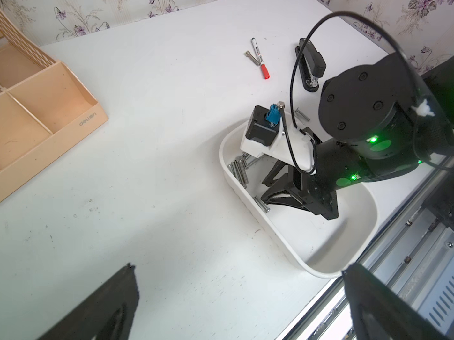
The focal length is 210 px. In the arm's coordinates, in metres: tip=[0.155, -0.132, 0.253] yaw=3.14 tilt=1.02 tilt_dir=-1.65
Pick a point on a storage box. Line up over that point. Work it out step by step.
Storage box: pixel (20, 109)
Where the gripper would land: (222, 285)
Offset right in the image ~ -0.319 m
Offset up in the image ~ 0.218 m
Image right, in the arm's axes = (cos(yaw), sin(yaw)) = (cos(3.14), sin(3.14)) = (-1.000, 0.002)
Image up, in the arm's axes = (-sin(yaw), cos(yaw)) = (-0.002, -1.000)
Move = offset right * image right + offset up * image up = -0.319 * (-1.000, 0.002) + 0.218 * (-0.002, -1.000) = (0.319, -0.219) m
New position = tip + move = (0.155, -0.132) + (0.319, -0.219) = (0.474, -0.351) m
Length of the move = sqrt(0.319**2 + (-0.219)**2) = 0.387 m
Lined up before the move (within 0.02 m)? 0.387 >= 0.02, so no
